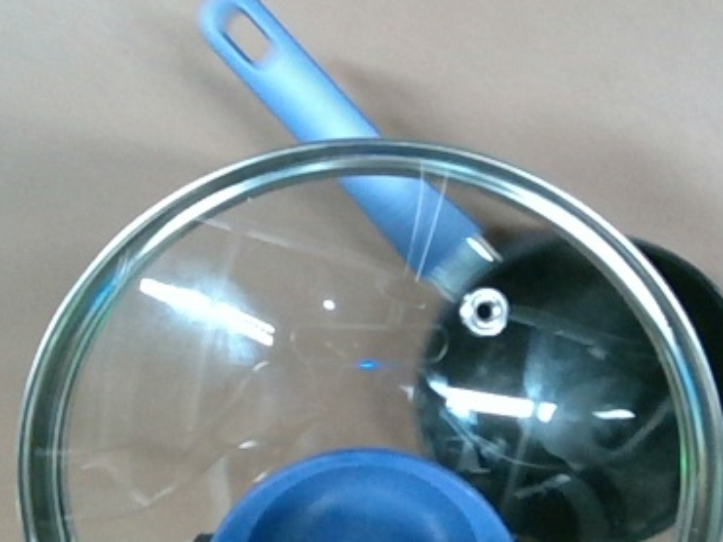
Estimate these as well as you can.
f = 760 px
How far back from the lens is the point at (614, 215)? 431 millimeters.
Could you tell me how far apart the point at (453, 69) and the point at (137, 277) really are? My estimate is 291 millimeters.
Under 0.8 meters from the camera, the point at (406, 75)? yep
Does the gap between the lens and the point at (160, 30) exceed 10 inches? yep
